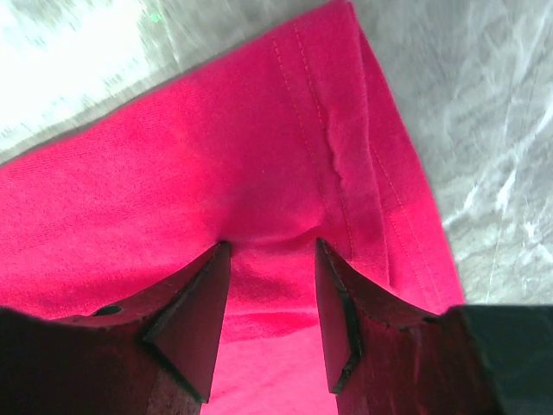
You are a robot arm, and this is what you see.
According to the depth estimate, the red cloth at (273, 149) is 12.3 centimetres from the camera.
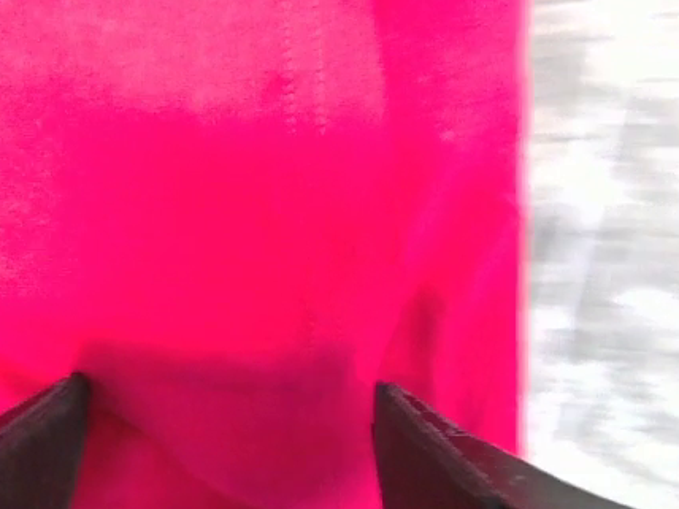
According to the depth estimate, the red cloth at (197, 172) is 14.2 centimetres from the camera.
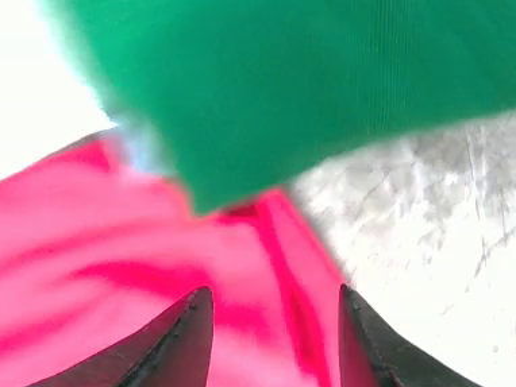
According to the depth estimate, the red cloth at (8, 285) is 20.5 centimetres from the camera.
